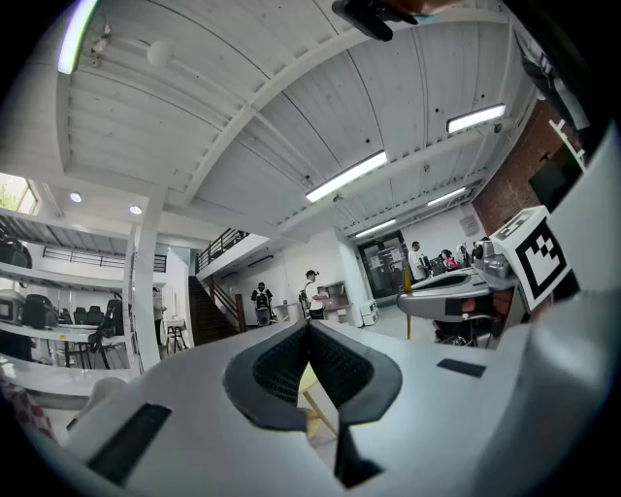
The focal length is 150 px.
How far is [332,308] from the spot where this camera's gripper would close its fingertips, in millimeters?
3775

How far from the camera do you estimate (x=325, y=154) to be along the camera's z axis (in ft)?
5.952

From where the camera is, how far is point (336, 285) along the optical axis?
12.131ft

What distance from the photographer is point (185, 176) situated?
1.500 meters

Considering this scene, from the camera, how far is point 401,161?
207.4cm

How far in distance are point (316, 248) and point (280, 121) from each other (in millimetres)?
3296

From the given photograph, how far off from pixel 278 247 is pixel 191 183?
3.413m

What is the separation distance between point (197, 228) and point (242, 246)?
4892 millimetres

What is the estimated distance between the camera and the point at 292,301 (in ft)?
14.594

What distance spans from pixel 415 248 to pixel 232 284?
7.142 meters

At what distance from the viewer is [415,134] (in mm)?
1546

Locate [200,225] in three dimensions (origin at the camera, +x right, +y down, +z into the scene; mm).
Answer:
(-5835, -1279, 6877)

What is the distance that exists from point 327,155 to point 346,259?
9.435 ft

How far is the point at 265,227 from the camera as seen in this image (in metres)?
3.142

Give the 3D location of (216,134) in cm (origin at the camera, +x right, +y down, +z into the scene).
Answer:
(-96.8, -122.6, 117.2)

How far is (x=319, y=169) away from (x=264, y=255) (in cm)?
383.6

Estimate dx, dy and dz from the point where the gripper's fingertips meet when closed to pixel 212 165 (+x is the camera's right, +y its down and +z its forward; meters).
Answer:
(-1.100, -1.010, 1.252)

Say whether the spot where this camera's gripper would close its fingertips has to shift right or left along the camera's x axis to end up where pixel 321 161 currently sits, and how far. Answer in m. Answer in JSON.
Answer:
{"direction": "right", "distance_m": 0.192}

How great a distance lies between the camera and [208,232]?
7239 millimetres

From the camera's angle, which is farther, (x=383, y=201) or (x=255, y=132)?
(x=383, y=201)

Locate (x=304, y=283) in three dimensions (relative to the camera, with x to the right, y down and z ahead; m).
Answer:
(-0.107, 1.041, 4.293)

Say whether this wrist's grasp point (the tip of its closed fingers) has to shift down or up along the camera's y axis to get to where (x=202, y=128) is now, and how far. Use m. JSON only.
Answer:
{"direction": "up", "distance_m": 1.294}

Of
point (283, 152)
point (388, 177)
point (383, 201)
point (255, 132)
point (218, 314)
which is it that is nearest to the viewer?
point (255, 132)

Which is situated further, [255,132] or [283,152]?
[283,152]

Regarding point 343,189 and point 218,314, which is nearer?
point 343,189

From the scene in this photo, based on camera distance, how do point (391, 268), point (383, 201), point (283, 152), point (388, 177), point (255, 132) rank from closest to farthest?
point (255, 132)
point (283, 152)
point (388, 177)
point (383, 201)
point (391, 268)

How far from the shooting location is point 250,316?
17.679 ft
